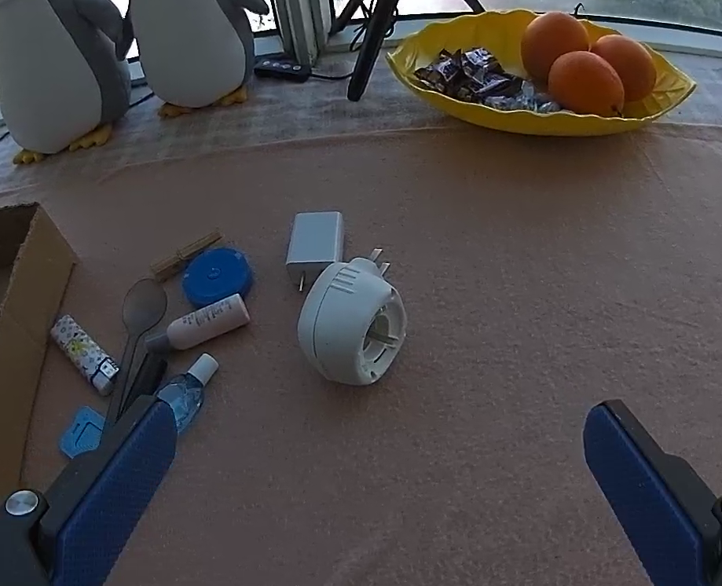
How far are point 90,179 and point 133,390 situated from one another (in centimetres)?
27.1

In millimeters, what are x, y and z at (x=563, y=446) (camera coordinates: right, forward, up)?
(111, 244, -87)

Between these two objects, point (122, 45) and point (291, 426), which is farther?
point (122, 45)

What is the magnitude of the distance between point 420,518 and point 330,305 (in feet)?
0.398

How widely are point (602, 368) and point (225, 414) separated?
0.750ft

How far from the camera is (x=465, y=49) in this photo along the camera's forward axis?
46.2 cm

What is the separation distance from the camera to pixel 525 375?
0.271 meters

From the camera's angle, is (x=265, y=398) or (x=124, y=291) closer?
(x=265, y=398)

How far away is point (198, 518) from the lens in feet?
0.787

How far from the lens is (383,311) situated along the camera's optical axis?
265 mm

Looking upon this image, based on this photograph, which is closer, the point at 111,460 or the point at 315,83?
the point at 111,460

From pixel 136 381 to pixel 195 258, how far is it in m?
0.106

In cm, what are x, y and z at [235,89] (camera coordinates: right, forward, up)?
(-13.6, 47.4, 21.5)

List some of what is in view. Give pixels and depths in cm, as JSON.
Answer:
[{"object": "patterned tube", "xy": [84, 341], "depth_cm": 30.6}, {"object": "spoon", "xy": [139, 316], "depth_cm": 31.9}, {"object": "yellow bowl", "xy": [533, 119], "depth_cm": 34.0}, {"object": "box", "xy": [9, 335], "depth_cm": 26.6}, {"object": "white charger", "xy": [313, 241], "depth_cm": 32.0}, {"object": "blue disc", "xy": [218, 277], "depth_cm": 32.2}]

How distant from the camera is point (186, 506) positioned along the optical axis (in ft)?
0.802

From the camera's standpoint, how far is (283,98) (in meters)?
0.475

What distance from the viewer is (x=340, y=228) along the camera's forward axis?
1.084 ft

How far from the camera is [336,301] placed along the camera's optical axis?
0.828ft
